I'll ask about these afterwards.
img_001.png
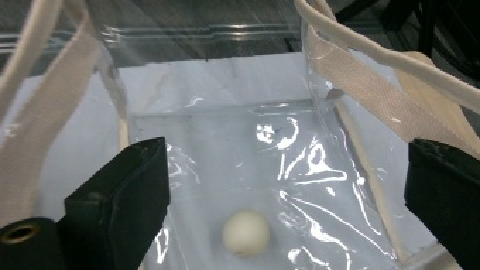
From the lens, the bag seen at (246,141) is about 13in away.
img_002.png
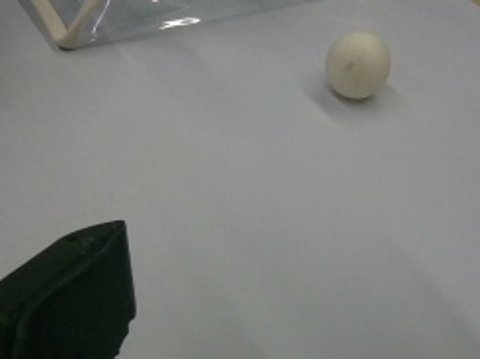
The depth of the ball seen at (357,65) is 10in.
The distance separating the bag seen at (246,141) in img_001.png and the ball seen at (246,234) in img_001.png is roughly 4in.
